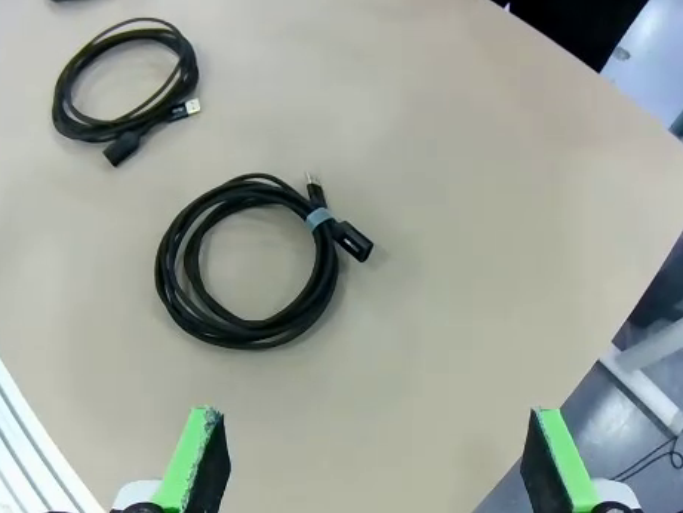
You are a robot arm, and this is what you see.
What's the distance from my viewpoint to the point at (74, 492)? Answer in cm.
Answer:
approximately 46.4 cm
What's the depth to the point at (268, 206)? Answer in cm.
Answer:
approximately 42.8 cm
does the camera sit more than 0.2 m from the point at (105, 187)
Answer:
yes
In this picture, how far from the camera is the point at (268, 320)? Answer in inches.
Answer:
approximately 14.7 in
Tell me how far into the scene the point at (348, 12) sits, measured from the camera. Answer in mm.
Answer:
approximately 522 mm
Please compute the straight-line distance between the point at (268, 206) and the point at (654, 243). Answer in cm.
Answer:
approximately 33.3 cm
